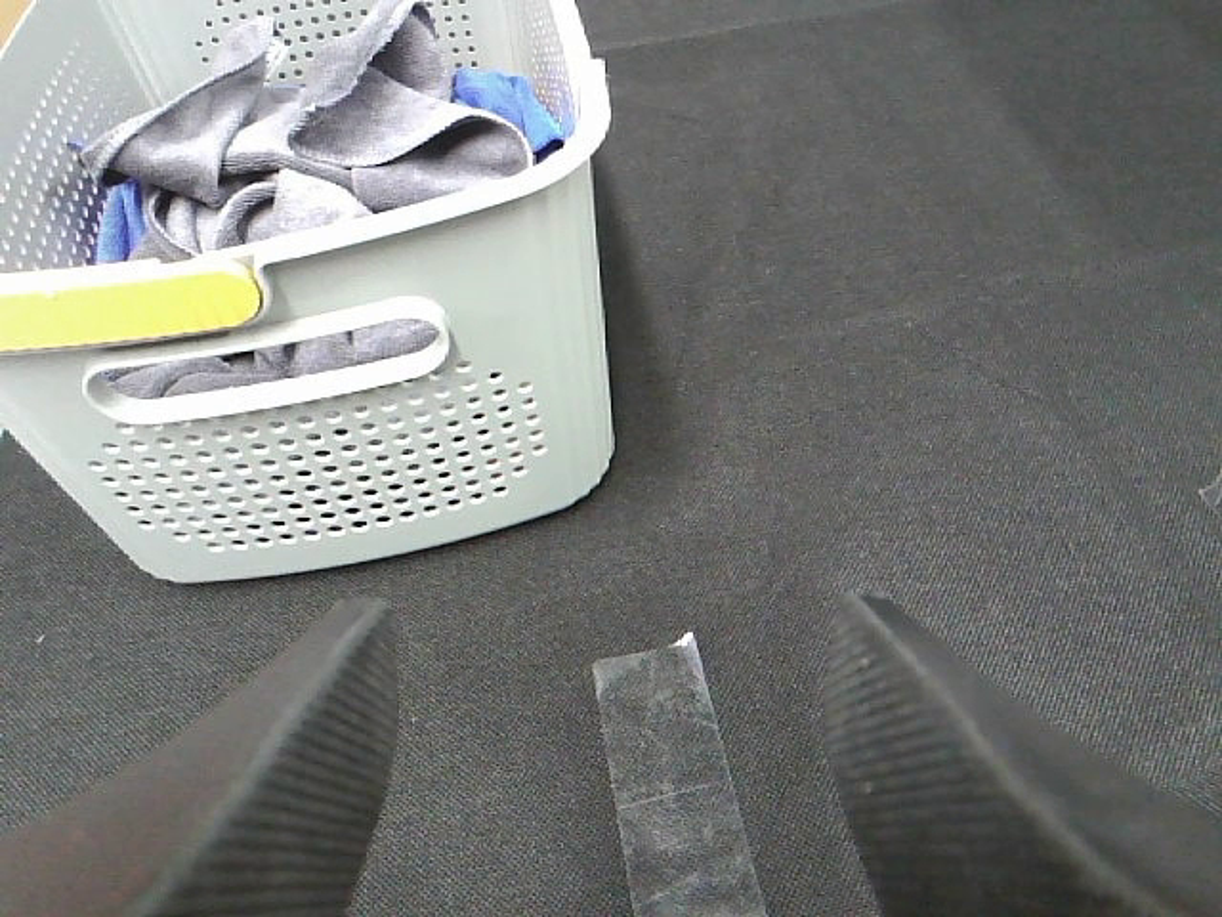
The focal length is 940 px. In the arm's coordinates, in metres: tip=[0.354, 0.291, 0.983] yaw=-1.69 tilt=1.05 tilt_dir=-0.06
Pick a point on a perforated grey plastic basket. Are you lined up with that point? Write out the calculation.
Perforated grey plastic basket: pixel (384, 480)
Going straight down, the gripper lands: below the image
Error right in the image: about -0.104 m
Error up in the image: about 0.172 m
Image right, in the arm's axes = (cos(yaw), sin(yaw)) = (cos(-1.69), sin(-1.69)) = (-0.119, -0.993)
Image up, in the arm's axes = (-sin(yaw), cos(yaw)) = (0.993, -0.119)
Move = error right * image right + error up * image up = -0.104 * (-0.119, -0.993) + 0.172 * (0.993, -0.119) = (0.183, 0.083) m
New position = tip + move = (0.354, 0.291) + (0.183, 0.083) = (0.537, 0.374) m
Length of the move = sqrt(0.183^2 + 0.083^2) = 0.201 m
Lined up (within 0.02 m)? 0.201 >= 0.02, so no
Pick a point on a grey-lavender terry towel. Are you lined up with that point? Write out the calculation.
Grey-lavender terry towel: pixel (346, 144)
Going straight down, the gripper lands: below the image
Error right in the image: about -0.139 m
Error up in the image: about 0.344 m
Image right, in the arm's axes = (cos(yaw), sin(yaw)) = (cos(-1.69), sin(-1.69)) = (-0.119, -0.993)
Image up, in the arm's axes = (-sin(yaw), cos(yaw)) = (0.993, -0.119)
Move = error right * image right + error up * image up = -0.139 * (-0.119, -0.993) + 0.344 * (0.993, -0.119) = (0.358, 0.097) m
New position = tip + move = (0.354, 0.291) + (0.358, 0.097) = (0.712, 0.388) m
Length of the move = sqrt(0.358^2 + 0.097^2) = 0.371 m
Lined up (within 0.02 m)? 0.371 >= 0.02, so no
